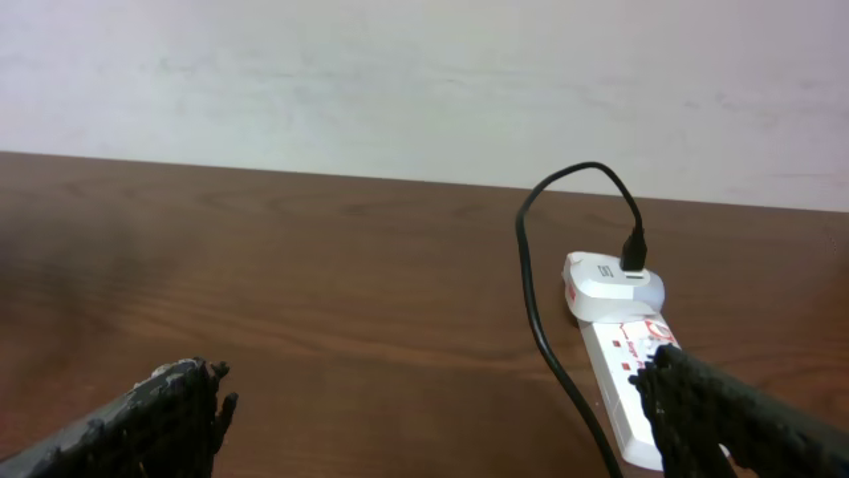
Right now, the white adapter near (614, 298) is 27 cm from the gripper tips.
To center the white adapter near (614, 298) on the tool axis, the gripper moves 14 cm to the right and 10 cm down.
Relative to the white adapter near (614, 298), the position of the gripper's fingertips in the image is lower.
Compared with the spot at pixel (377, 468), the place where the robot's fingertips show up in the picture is higher.
